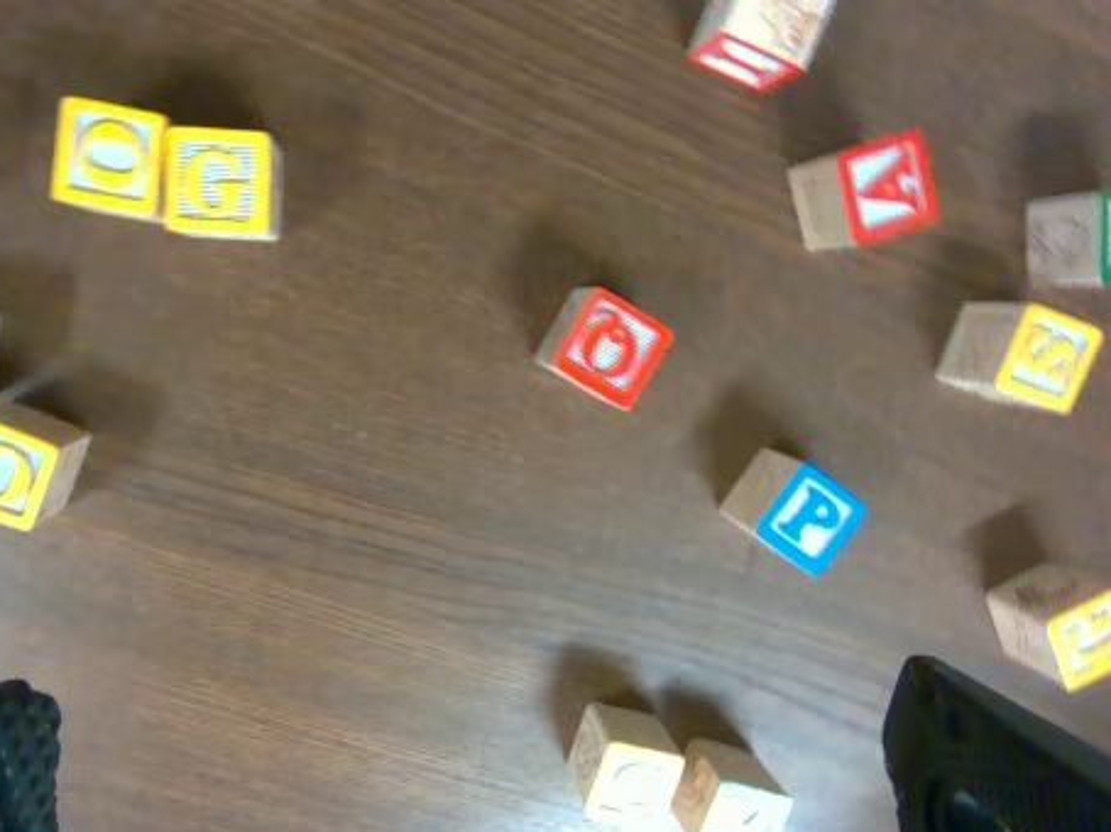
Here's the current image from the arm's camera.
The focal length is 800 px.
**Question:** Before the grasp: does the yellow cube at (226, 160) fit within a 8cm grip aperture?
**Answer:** Yes

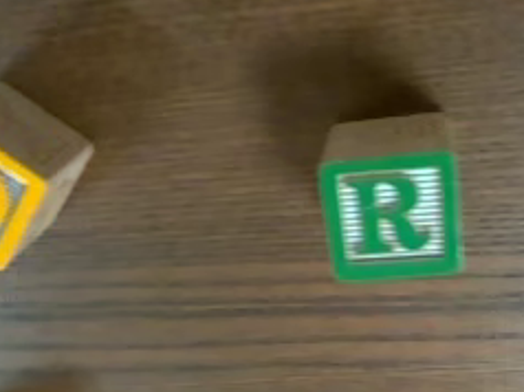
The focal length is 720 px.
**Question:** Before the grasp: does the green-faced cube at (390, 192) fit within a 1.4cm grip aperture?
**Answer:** No

